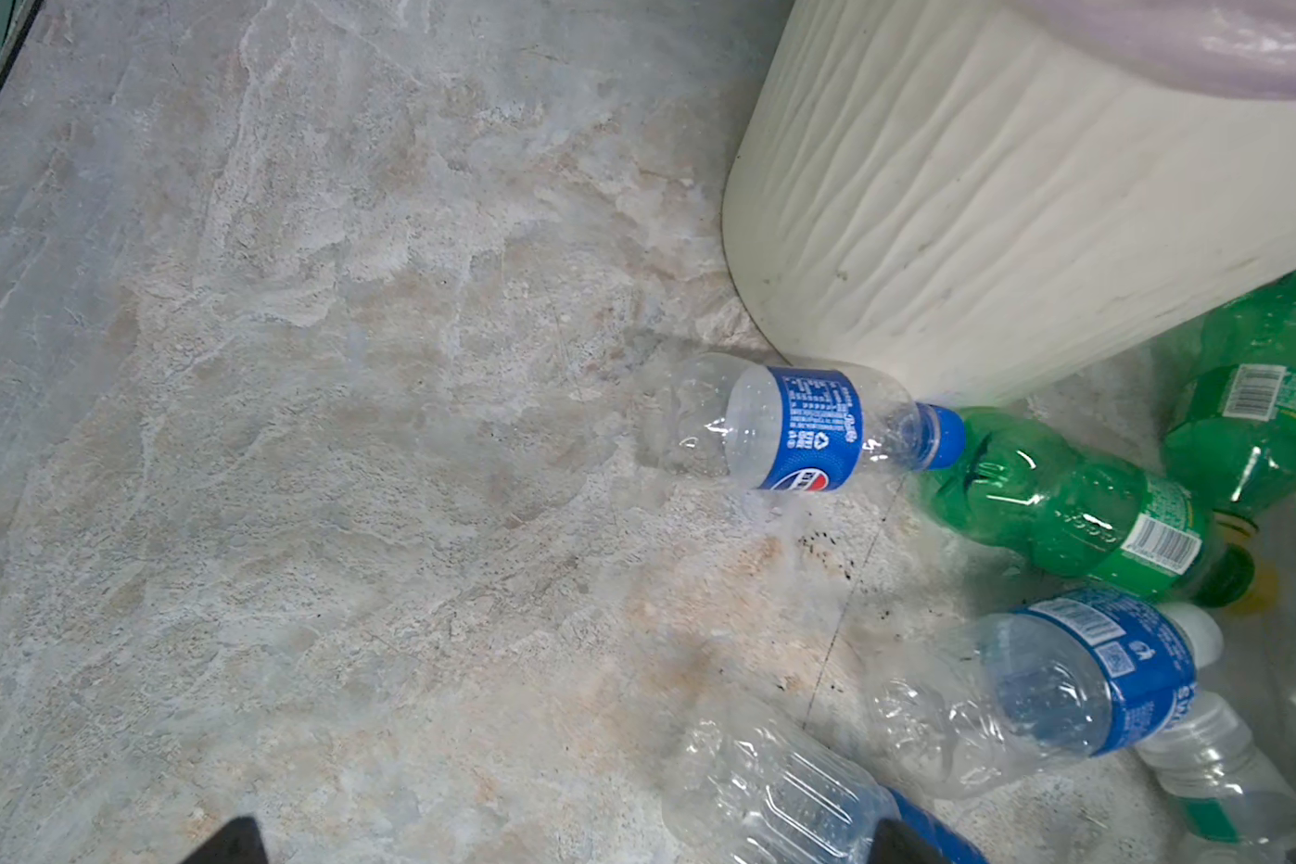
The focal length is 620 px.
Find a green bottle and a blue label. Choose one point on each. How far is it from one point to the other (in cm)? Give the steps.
Green bottle: at (1063, 503), depth ≈ 29.1 cm
Blue label: at (822, 407), depth ≈ 28.4 cm
Difference in the image plane ≈ 12.3 cm
Depth difference = 29.1 − 28.4 = 0.7 cm
Straight-line distance = √(difference in the image plane² + depth difference²) = √(12.3² + 0.7²) = 12.3 cm
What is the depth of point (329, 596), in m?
0.288
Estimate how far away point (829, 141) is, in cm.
25.8
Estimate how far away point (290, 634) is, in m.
0.281
